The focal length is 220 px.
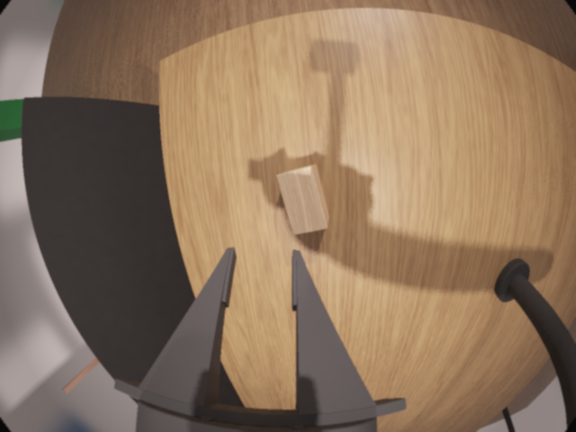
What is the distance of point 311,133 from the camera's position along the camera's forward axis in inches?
11.11

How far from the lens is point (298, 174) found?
249mm

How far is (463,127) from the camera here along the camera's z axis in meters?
0.223

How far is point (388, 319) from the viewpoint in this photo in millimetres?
335

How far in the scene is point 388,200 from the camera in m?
0.283

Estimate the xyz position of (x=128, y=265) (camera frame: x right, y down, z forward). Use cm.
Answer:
(-44.8, 13.8, 48.8)

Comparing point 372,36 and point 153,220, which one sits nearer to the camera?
point 372,36

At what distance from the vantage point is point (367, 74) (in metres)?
0.240

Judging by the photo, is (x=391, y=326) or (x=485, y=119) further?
(x=391, y=326)

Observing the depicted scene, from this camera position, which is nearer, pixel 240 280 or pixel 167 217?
pixel 240 280

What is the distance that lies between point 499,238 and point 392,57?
1.111 ft

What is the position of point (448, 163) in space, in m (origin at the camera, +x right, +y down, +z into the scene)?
(0.228, -0.075, 0.245)

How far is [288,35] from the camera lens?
0.802 feet

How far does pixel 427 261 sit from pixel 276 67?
371 millimetres

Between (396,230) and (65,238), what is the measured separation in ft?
2.151

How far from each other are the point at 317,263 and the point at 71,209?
21.52 inches

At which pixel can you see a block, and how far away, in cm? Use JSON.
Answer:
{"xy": [304, 199], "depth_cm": 25.6}

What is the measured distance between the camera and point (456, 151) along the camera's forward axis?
23.7 centimetres
